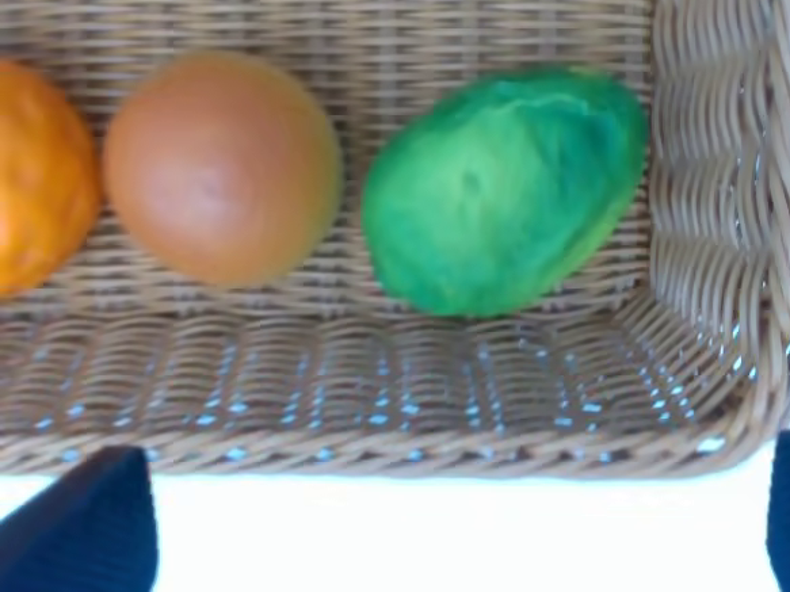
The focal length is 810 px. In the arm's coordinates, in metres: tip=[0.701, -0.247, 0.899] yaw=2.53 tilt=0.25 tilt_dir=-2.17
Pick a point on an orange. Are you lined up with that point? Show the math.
Orange: pixel (49, 172)
Going straight down, the gripper lands at: (447, 326)
Gap right in the picture: about -0.111 m
Gap up in the picture: about 0.044 m
Picture right, in the arm's axes = (cos(yaw), sin(yaw)) = (cos(2.53), sin(2.53)) = (-0.819, 0.574)
Picture up, in the arm's axes = (-sin(yaw), cos(yaw)) = (-0.574, -0.819)
Move = gap right * picture right + gap up * picture up = -0.111 * (-0.819, 0.574) + 0.044 * (-0.574, -0.819) = (0.066, -0.100) m
Goal = tip + move = (0.701, -0.247) + (0.066, -0.100) = (0.767, -0.347) m
Distance to move = sqrt(0.066^2 + (-0.100)^2) = 0.120 m
Lined up (within 0.02 m)? 0.120 >= 0.02, so no
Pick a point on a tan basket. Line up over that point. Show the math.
Tan basket: pixel (670, 358)
Going straight down, the gripper lands at: (447, 326)
Gap right in the picture: about 0.065 m
Gap up in the picture: about -0.011 m
Picture right, in the arm's axes = (cos(yaw), sin(yaw)) = (cos(2.53), sin(2.53)) = (-0.819, 0.574)
Picture up, in the arm's axes = (-sin(yaw), cos(yaw)) = (-0.574, -0.819)
Move = gap right * picture right + gap up * picture up = 0.065 * (-0.819, 0.574) + (-0.011) * (-0.574, -0.819) = (-0.047, 0.046) m
Goal = tip + move = (0.701, -0.247) + (-0.047, 0.046) = (0.654, -0.201) m
Distance to move = sqrt((-0.047)^2 + 0.046^2) = 0.066 m
Lined up to begin with (within 0.02 m)? 0.066 >= 0.02, so no
